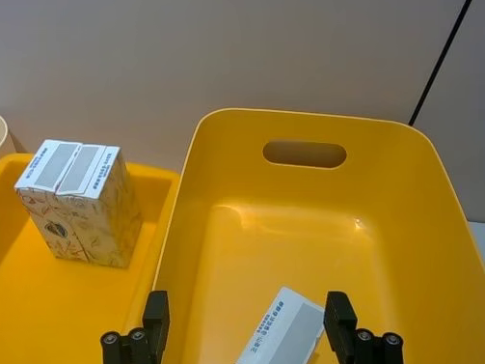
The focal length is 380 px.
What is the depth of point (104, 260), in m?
0.35
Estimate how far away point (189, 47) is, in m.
0.32
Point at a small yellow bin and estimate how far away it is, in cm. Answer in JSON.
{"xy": [315, 204], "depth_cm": 41.1}
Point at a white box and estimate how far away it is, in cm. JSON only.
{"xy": [94, 194], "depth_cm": 28.7}
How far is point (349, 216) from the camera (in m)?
0.41
